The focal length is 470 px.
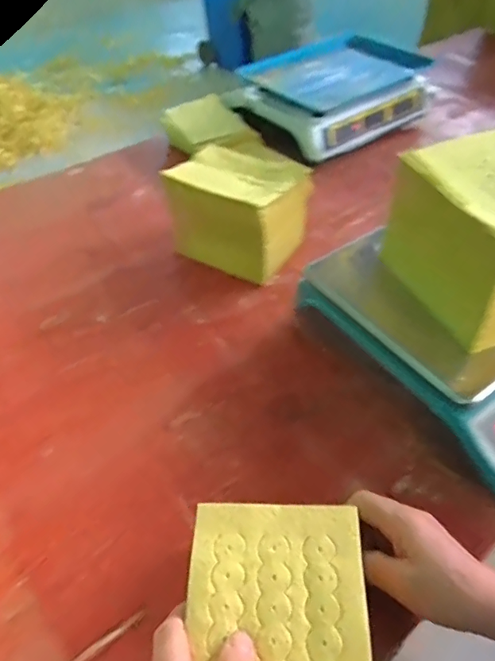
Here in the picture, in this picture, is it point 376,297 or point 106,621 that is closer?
point 106,621

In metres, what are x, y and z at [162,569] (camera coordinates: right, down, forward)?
(-0.077, 0.216, 0.426)

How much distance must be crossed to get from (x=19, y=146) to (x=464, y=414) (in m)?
2.701

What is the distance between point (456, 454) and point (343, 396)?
126 mm

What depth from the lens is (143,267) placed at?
0.697m

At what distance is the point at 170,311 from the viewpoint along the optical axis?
63.7 centimetres

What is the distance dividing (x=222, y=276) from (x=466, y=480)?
1.305 ft

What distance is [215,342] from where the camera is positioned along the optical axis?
594 millimetres

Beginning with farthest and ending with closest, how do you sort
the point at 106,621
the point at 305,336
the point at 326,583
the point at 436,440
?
the point at 305,336, the point at 436,440, the point at 106,621, the point at 326,583

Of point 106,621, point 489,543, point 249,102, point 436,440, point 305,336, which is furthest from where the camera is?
point 249,102

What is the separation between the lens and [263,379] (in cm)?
55.3

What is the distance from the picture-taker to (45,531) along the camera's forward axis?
446 mm

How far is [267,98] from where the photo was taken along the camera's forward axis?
2.714ft

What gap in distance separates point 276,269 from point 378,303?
0.609 feet

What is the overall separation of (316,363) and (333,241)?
0.235m

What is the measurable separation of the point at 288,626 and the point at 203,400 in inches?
10.94

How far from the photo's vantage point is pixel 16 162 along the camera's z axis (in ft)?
7.984

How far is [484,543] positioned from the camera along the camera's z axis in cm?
44.3

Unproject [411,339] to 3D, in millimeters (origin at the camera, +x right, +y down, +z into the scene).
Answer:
(165, 9, 475)

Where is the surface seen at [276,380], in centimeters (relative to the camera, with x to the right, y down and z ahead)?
(3.3, 5.9, 54.8)

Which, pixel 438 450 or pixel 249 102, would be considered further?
pixel 249 102

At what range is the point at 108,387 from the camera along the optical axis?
553 millimetres

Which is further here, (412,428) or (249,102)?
(249,102)
